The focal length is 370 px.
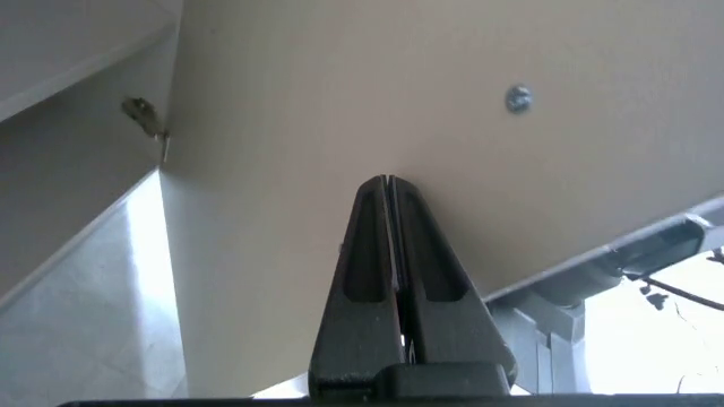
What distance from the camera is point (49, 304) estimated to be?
556mm

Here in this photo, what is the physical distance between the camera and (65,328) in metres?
0.552

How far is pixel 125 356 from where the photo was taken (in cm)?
57.9

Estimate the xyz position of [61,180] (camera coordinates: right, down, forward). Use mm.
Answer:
(-387, -36, 469)

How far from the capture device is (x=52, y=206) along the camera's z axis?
453 mm

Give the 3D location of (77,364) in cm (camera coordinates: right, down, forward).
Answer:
(-42.2, 23.4, 53.9)

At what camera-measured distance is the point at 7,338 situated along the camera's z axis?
513 millimetres

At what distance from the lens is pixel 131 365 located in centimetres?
57.8

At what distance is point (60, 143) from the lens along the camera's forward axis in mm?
488

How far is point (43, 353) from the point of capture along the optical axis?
526 mm

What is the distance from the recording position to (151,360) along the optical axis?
59.7cm
